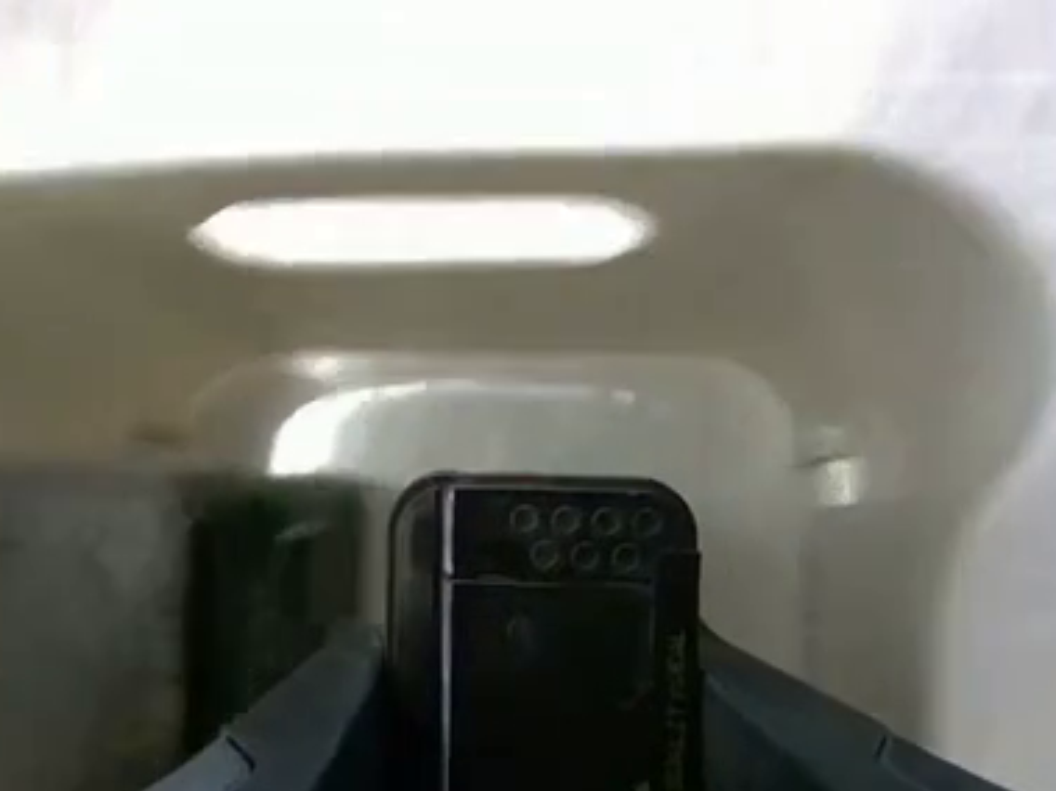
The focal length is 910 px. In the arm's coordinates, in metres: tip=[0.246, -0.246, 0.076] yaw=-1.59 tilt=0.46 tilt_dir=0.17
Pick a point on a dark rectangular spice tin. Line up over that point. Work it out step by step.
Dark rectangular spice tin: pixel (541, 731)
Spot straight below the gripper: (517, 666)
Gap right in the image: about 0.002 m
Gap up in the image: about -0.004 m
Image right, in the arm's axes = (cos(yaw), sin(yaw)) = (cos(-1.59), sin(-1.59)) = (-0.019, -1.000)
Image up, in the arm's axes = (-sin(yaw), cos(yaw)) = (1.000, -0.019)
Move = gap right * image right + gap up * image up = 0.002 * (-0.019, -1.000) + (-0.004) * (1.000, -0.019) = (-0.004, -0.002) m
Target = tip + move = (0.246, -0.246) + (-0.004, -0.002) = (0.242, -0.248) m
Length of the move = sqrt((-0.004)^2 + (-0.002)^2) = 0.004 m
Already lined up (within 0.02 m)? 0.004 < 0.02, so yes
